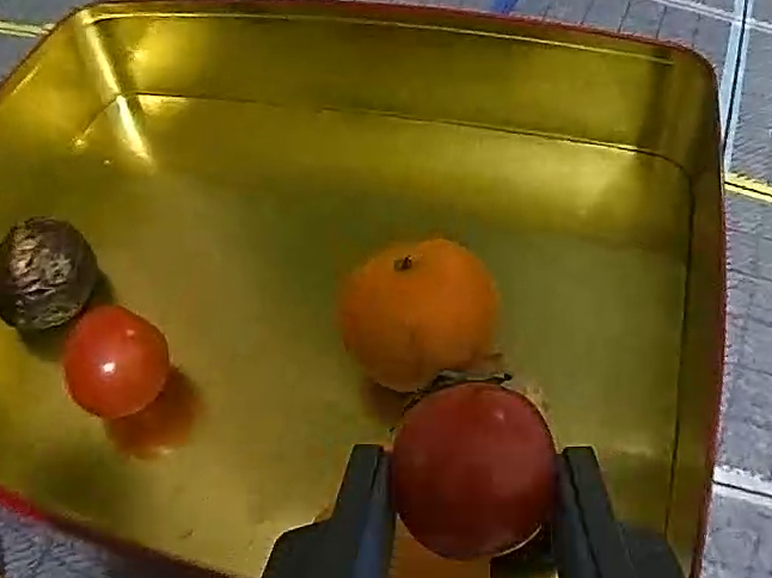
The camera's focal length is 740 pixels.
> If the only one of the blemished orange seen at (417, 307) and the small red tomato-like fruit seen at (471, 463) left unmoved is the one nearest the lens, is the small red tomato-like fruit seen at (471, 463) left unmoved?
Yes
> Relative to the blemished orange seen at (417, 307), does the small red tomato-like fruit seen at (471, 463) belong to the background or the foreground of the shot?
The foreground
